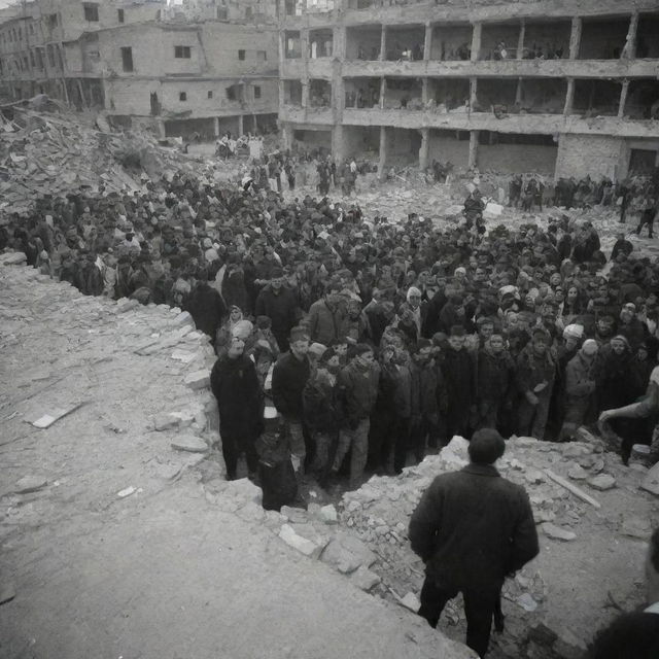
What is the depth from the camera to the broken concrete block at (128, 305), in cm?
905.5
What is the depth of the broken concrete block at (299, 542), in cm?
405.9
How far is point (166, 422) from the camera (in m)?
5.63
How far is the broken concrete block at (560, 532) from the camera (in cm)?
482.8
